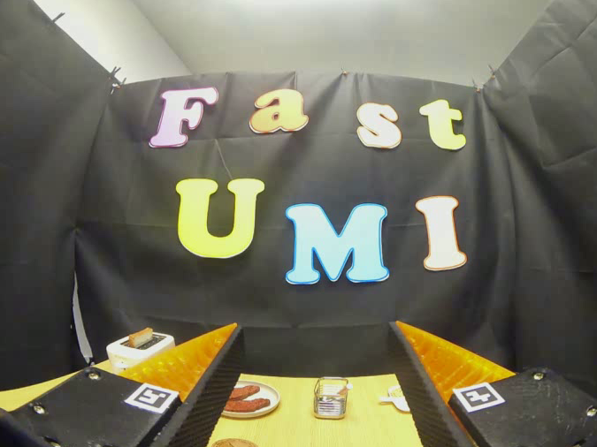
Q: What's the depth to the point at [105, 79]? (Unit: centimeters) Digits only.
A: 118.8
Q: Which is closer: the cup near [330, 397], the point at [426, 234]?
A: cup near [330, 397]
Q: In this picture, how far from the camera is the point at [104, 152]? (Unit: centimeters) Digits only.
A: 115.7
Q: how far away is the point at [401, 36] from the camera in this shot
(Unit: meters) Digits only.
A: 1.907
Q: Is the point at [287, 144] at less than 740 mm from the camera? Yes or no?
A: no
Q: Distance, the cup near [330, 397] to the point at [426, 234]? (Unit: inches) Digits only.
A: 26.1
